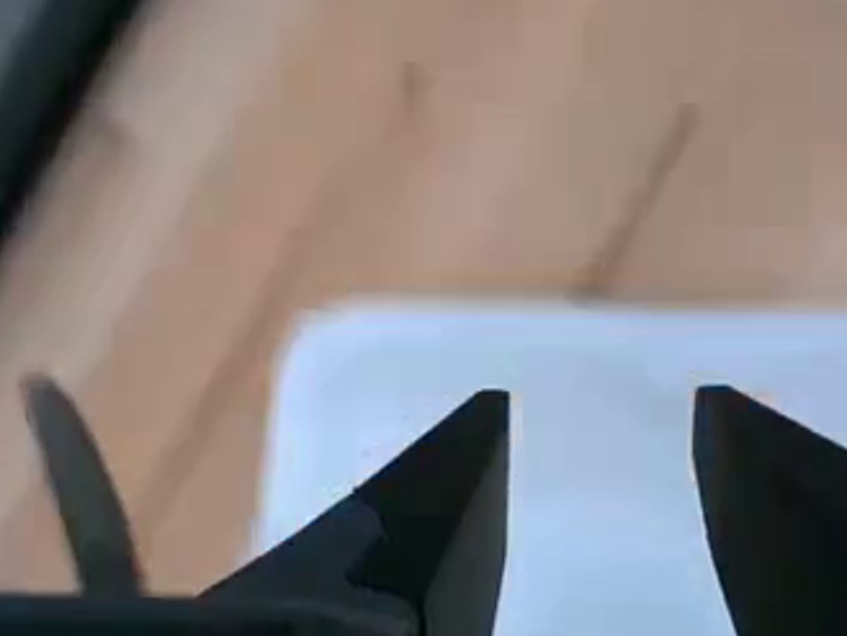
What is the remaining forward travel for the fingers to reach the napkin at (729, 366)?
Roughly 9.7 centimeters
Does the end effector need a leftward or rightward shift to align with the napkin at (729, 366)?
Right
